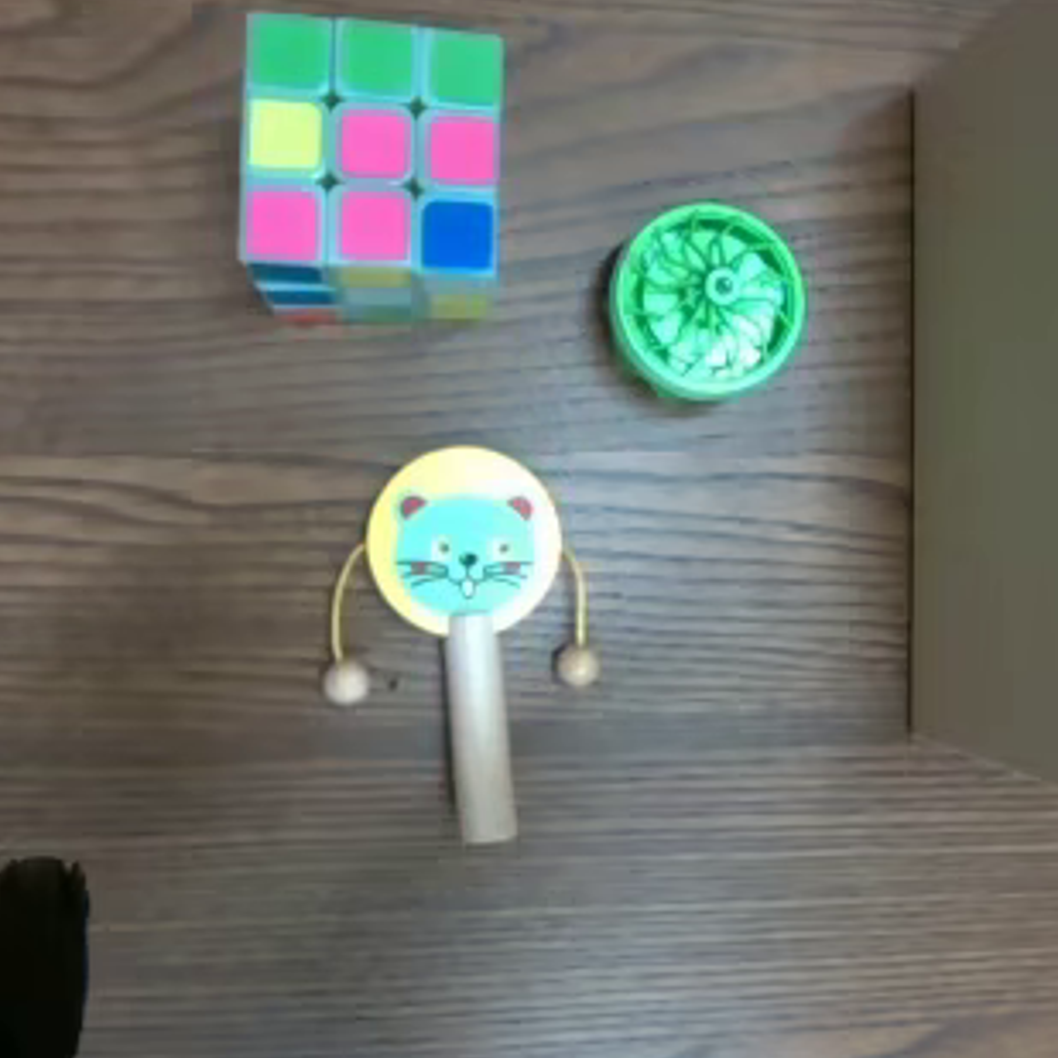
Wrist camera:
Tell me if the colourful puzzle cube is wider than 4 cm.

Yes

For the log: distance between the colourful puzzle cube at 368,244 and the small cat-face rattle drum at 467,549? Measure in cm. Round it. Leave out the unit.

8

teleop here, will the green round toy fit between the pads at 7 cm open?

Yes

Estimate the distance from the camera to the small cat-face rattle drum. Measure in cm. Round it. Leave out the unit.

29

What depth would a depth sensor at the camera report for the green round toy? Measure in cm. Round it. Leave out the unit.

29

